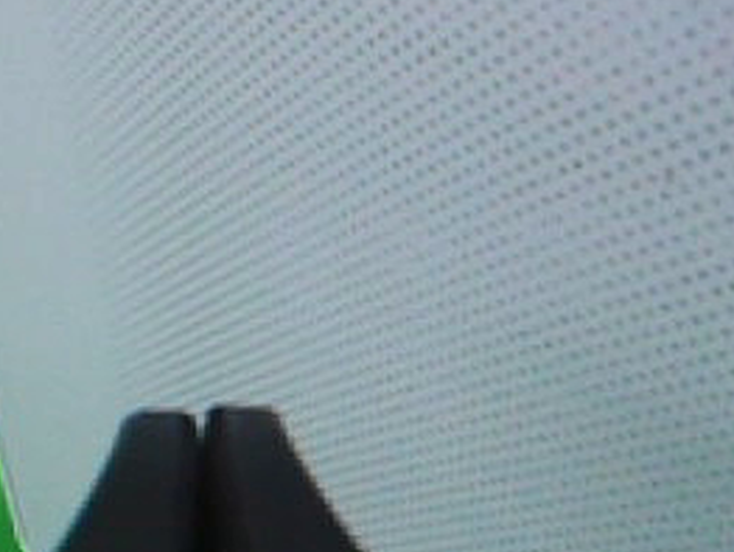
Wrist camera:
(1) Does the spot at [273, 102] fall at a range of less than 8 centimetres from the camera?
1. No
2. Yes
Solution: 1
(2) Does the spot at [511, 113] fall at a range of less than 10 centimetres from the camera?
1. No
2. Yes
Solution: 1
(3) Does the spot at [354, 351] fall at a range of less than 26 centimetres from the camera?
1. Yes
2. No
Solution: 1
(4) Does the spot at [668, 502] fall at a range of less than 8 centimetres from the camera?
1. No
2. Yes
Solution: 1
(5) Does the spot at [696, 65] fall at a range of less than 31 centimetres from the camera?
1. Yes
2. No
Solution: 1
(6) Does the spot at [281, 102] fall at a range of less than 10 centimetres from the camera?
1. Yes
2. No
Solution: 2
